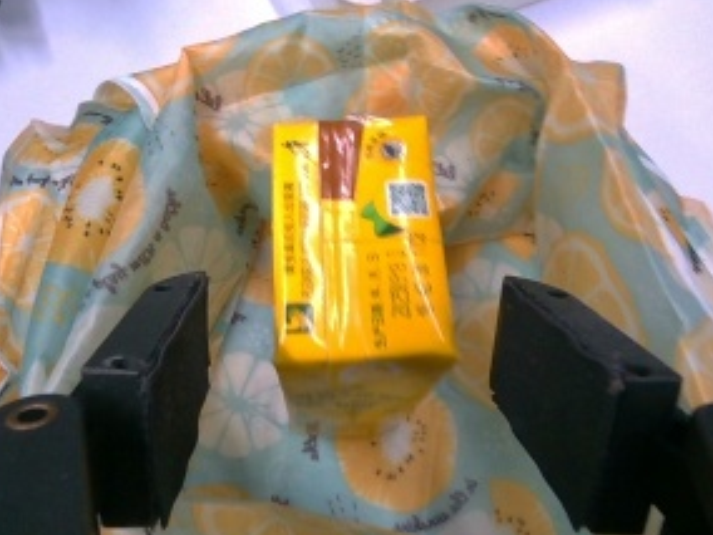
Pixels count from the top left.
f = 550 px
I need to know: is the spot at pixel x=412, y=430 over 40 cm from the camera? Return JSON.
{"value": false}

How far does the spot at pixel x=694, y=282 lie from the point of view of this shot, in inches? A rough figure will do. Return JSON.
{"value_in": 6}

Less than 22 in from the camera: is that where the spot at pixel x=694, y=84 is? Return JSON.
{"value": true}

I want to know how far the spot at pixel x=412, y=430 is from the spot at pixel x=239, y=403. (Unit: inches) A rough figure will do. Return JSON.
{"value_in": 3}

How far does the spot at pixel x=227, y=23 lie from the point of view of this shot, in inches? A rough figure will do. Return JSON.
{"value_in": 12}

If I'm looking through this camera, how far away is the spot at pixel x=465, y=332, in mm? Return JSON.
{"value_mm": 232}

